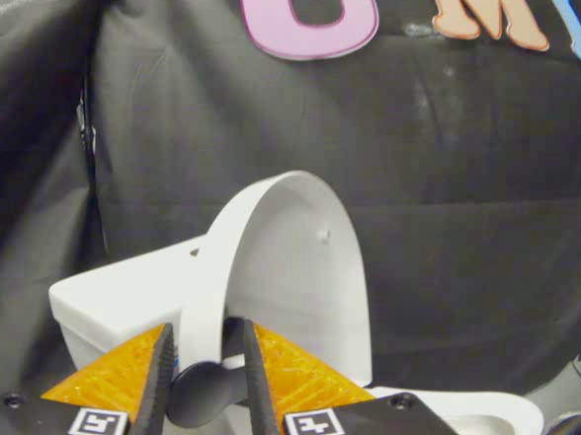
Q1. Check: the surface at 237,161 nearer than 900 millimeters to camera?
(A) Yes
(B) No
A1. A

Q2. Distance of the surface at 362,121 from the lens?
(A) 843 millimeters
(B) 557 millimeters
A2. B

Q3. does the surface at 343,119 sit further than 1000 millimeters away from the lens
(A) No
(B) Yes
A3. A

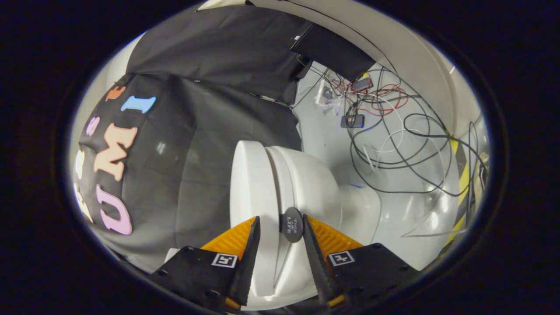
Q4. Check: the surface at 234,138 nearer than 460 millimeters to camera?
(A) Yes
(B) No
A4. B

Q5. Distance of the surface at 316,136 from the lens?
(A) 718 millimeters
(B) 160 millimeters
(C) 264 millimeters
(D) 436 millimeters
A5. A

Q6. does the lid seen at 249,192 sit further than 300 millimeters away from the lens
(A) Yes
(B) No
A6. B

